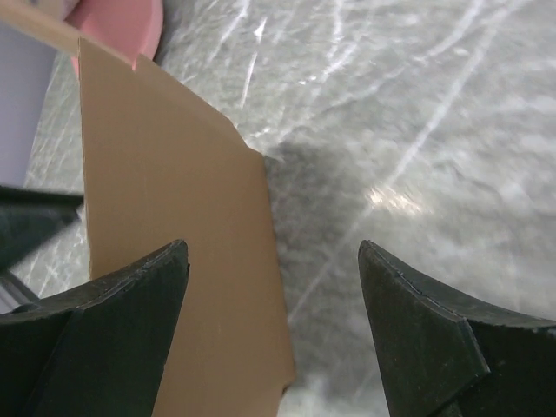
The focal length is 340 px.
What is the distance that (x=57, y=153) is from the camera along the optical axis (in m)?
0.573

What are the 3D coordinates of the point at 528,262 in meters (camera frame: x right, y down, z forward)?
(0.149, 0.034, 0.206)

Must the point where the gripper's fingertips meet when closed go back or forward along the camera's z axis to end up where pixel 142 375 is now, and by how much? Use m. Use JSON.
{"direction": "back", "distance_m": 0.046}

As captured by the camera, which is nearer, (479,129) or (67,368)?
(67,368)

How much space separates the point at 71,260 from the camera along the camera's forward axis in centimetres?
50.1

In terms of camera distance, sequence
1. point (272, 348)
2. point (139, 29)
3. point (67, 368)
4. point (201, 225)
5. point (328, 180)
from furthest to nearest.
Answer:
point (139, 29) → point (328, 180) → point (272, 348) → point (201, 225) → point (67, 368)

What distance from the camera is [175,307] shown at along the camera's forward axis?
131mm

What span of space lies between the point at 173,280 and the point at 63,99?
2.011 ft

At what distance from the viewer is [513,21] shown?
0.229m

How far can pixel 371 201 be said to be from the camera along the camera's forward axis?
10.45 inches

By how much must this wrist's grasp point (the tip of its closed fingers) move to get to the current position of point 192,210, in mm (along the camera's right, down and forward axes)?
(-49, -16, 52)

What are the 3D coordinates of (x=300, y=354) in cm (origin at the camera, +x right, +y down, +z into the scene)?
(1.3, 12.2, 28.0)

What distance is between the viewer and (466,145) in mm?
234

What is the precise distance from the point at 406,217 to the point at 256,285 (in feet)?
0.398

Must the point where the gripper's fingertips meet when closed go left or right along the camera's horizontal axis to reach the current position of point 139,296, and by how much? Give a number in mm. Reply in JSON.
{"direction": "left", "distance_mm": 37}

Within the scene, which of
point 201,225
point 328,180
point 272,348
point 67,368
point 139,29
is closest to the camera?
point 67,368

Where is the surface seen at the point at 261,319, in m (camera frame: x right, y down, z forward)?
(-0.017, 0.083, 0.250)

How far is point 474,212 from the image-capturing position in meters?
0.226

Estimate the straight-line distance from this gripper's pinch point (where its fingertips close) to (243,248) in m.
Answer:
0.104

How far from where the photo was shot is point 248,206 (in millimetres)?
272

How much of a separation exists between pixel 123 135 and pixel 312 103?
187 millimetres

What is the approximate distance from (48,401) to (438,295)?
3.51 inches

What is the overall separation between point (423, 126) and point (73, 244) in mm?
503

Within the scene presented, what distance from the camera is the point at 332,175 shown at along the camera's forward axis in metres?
0.287

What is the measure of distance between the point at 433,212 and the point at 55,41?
1.373 feet

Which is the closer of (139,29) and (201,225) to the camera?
(201,225)
